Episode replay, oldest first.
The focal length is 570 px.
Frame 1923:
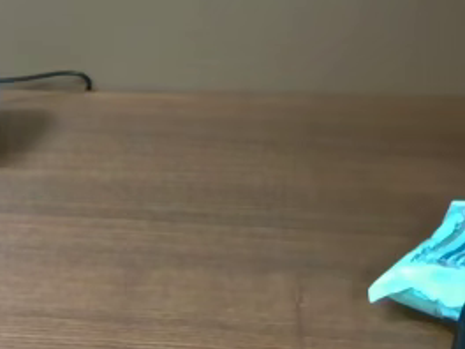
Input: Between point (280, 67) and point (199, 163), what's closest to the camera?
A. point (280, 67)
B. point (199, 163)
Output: B.
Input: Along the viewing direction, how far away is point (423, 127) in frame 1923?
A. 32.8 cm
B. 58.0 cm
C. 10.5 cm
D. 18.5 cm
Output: B.
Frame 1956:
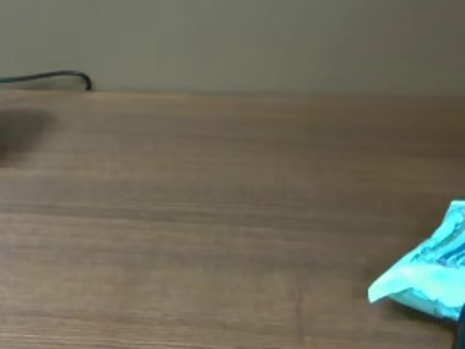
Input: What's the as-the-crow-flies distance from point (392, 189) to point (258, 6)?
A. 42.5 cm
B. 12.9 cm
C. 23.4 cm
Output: C.
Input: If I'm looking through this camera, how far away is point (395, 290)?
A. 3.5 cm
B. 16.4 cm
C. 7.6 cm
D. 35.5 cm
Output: D.
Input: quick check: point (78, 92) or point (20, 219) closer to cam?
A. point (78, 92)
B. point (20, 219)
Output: B.
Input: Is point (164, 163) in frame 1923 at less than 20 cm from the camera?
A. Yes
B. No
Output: B.
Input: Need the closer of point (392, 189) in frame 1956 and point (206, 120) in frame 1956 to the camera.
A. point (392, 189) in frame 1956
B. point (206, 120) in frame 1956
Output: A.
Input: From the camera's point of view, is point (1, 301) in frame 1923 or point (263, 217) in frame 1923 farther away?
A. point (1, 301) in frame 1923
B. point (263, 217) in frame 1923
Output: B.
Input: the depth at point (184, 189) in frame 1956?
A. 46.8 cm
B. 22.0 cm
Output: A.
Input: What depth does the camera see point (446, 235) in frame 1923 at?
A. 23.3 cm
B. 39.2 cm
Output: B.
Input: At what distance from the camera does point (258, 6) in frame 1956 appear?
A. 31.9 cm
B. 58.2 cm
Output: B.
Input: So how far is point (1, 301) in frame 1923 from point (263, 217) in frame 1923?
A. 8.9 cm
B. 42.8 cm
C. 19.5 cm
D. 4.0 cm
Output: C.
